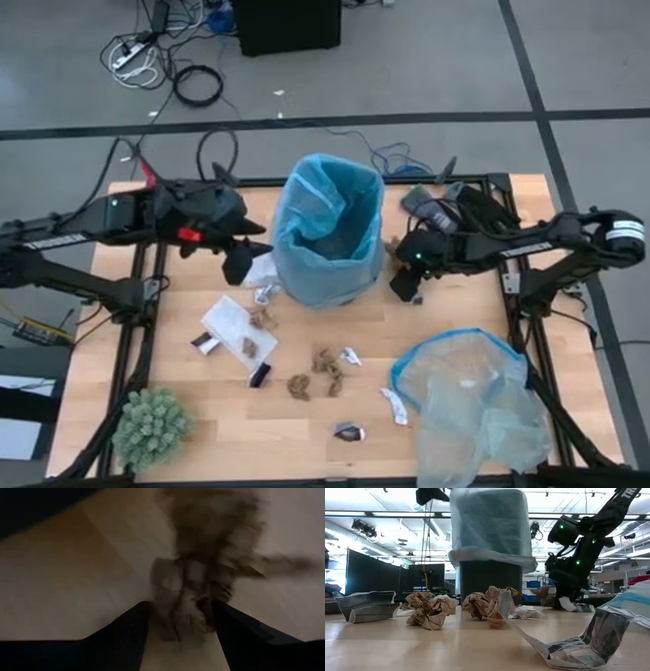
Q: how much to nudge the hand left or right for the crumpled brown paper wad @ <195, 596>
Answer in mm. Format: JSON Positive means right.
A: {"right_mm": 9}
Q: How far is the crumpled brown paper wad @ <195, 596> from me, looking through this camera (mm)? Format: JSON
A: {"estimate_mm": 98}
